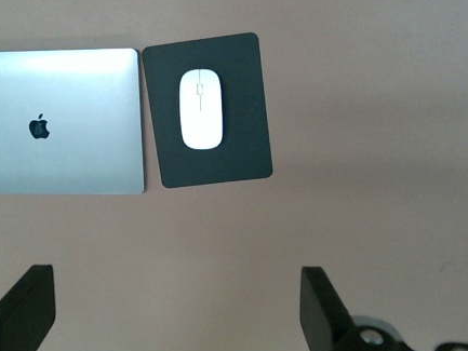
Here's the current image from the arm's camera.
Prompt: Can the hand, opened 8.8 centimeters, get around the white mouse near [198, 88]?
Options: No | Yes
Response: Yes

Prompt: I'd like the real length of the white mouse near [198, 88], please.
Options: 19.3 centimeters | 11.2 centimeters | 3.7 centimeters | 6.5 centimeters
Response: 11.2 centimeters

